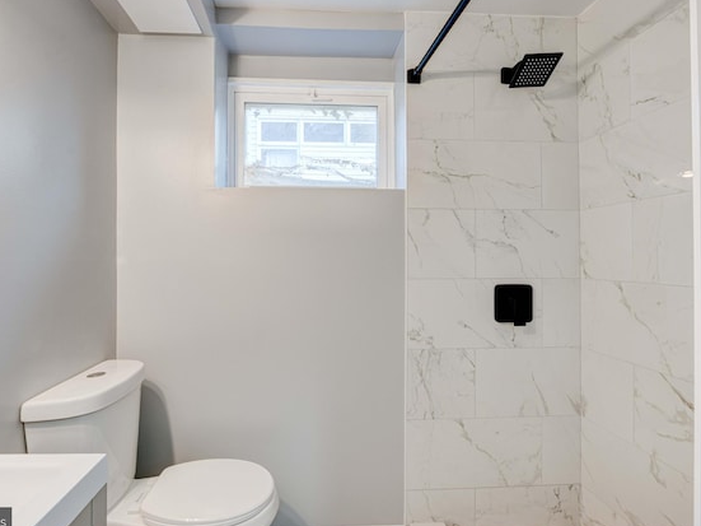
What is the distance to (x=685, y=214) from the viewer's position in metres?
1.30

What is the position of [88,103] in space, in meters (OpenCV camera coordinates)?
(-0.93, -0.56, 1.40)

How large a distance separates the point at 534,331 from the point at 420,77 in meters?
1.18

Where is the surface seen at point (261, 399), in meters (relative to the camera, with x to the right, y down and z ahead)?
(-0.37, 0.56, 1.66)

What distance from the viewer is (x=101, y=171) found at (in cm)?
150

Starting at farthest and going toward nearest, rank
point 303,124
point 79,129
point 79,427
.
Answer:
1. point 303,124
2. point 79,129
3. point 79,427

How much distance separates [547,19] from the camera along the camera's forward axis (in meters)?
1.80

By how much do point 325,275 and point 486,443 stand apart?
3.20 feet

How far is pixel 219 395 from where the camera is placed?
64.5 inches

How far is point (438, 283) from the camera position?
1728mm

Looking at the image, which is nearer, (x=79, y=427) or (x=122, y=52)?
(x=79, y=427)

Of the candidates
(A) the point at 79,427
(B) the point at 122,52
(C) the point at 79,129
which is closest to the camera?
(A) the point at 79,427

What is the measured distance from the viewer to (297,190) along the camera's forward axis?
168 cm

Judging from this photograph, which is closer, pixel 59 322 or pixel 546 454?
pixel 59 322

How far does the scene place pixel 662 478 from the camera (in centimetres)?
138

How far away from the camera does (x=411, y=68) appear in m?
1.73

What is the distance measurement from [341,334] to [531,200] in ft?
3.23

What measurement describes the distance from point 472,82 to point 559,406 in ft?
4.68

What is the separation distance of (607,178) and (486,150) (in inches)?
18.2

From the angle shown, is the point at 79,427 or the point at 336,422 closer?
the point at 79,427

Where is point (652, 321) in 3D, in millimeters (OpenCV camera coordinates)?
(1018, 199, 1429)

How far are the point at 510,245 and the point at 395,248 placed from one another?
0.49m

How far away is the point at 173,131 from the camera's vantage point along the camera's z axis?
5.35ft
